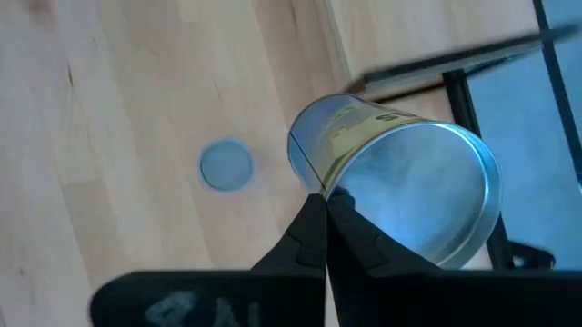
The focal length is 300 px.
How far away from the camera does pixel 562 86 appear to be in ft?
4.303

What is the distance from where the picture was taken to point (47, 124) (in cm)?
34.5

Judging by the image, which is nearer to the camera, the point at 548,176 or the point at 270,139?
the point at 270,139

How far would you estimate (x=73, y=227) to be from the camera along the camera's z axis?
0.347m

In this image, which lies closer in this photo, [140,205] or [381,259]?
[381,259]

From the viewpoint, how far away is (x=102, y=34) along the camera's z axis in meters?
0.357

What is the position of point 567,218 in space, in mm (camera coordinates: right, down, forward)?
(1227, 250, 1279)

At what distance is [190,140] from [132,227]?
12.8cm

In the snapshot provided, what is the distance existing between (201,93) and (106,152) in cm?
13.5

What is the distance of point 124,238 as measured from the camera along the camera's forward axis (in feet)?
1.166

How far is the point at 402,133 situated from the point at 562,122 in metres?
1.668

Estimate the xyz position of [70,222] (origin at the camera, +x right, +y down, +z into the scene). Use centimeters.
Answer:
(-26.2, 7.2, 34.7)

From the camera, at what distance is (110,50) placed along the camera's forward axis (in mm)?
358

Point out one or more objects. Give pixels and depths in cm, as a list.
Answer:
- yellowish label (356, 130): 11.0 cm

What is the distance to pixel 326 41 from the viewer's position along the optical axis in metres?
0.401

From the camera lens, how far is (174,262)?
14.32 inches

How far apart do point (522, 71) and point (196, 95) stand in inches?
58.29

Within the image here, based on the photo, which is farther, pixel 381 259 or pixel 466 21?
pixel 466 21
